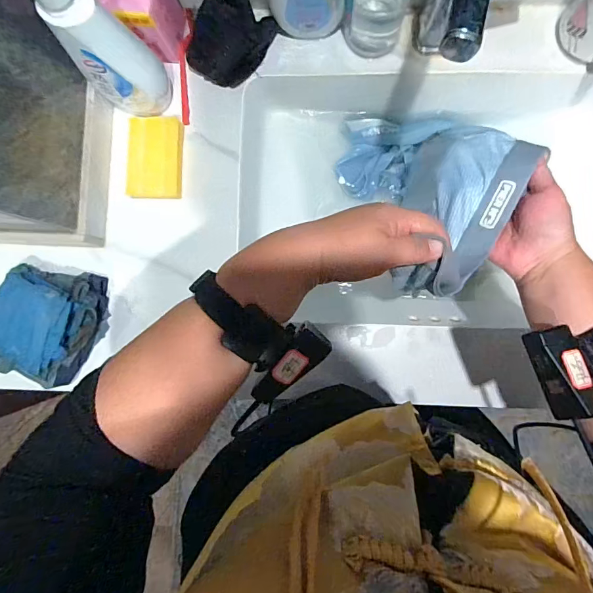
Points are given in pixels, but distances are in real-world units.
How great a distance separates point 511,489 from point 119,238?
542 millimetres

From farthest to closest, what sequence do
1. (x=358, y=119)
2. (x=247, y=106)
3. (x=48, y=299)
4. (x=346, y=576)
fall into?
1. (x=358, y=119)
2. (x=247, y=106)
3. (x=48, y=299)
4. (x=346, y=576)

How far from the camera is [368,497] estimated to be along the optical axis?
0.243 m

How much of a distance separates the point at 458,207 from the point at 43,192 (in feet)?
1.472

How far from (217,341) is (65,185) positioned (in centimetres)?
34.8

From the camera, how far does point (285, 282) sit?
0.973ft

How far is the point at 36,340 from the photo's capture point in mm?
494

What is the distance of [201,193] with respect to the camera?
556mm

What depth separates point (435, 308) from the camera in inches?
22.61

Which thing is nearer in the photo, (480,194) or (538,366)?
(538,366)

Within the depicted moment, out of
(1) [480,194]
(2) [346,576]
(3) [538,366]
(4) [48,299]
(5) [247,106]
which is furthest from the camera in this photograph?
(5) [247,106]

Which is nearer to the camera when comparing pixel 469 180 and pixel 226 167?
pixel 469 180

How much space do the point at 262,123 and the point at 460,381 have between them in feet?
1.491

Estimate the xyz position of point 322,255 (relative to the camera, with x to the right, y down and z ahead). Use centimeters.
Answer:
(1.9, -3.1, 29.4)

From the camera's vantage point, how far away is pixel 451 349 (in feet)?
1.743

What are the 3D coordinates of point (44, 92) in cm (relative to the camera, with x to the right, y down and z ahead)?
(-28.3, -23.1, 44.6)

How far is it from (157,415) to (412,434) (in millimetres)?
202

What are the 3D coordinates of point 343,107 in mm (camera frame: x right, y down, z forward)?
(75, -298, 612)

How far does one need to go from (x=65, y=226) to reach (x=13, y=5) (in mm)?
230

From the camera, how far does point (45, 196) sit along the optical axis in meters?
0.457

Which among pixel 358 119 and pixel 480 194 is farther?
pixel 358 119

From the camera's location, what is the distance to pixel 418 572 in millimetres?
208

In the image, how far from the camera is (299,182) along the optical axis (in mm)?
626
